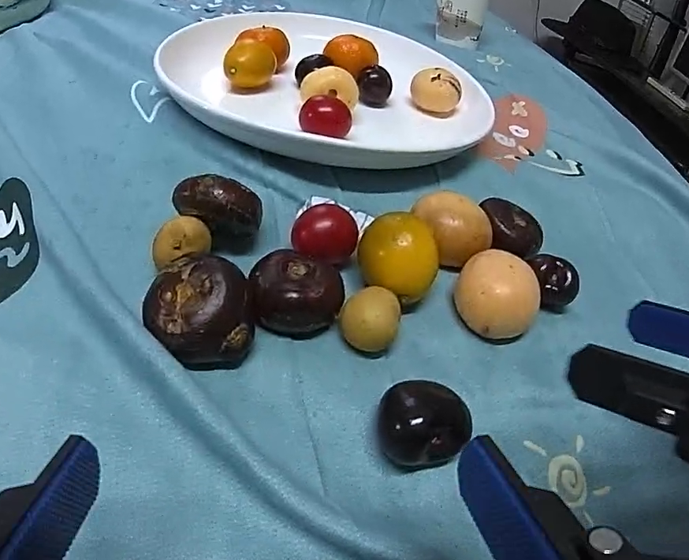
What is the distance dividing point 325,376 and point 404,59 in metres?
0.337

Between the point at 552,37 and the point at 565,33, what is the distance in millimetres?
182

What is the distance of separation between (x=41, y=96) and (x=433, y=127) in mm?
307

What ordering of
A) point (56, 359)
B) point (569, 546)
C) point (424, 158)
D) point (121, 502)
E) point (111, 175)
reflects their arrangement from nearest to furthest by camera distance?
point (569, 546) < point (121, 502) < point (56, 359) < point (111, 175) < point (424, 158)

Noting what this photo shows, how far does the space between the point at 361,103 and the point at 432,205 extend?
15.2cm

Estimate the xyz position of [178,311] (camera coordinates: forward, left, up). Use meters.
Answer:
(0.176, 0.063, -0.012)

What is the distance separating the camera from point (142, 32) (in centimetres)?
41.5

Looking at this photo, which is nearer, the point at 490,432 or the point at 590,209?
the point at 490,432

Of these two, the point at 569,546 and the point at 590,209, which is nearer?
the point at 569,546

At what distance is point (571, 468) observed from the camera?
0.596 feet

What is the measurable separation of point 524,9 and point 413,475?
1497 millimetres

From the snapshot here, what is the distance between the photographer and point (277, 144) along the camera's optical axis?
26.2 centimetres

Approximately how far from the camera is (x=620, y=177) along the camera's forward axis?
0.373 meters

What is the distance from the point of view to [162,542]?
0.436 ft

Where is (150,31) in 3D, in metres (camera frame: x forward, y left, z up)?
(0.418, 0.188, 0.256)

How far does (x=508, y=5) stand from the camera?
1.228 m

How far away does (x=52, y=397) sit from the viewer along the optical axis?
15.7cm

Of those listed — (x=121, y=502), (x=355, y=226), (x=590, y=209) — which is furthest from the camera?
(x=590, y=209)

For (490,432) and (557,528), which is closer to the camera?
(557,528)

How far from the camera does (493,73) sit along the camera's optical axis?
47.8cm

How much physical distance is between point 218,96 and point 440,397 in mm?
266

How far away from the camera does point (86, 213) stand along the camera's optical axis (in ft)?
0.754

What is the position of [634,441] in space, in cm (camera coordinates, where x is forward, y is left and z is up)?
(19.7, -14.5, -7.5)
